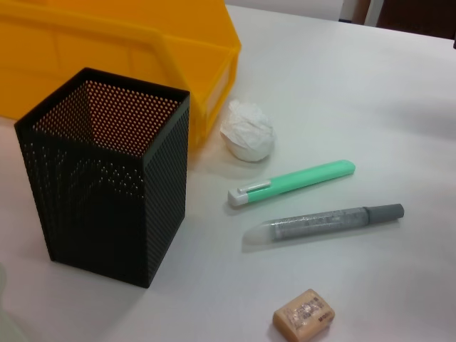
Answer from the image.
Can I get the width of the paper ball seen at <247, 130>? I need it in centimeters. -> 4.9cm
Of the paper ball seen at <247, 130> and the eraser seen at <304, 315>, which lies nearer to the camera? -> The eraser
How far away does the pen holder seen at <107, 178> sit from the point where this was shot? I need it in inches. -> 9.1in
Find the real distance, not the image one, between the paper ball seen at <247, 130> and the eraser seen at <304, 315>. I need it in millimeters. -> 166mm
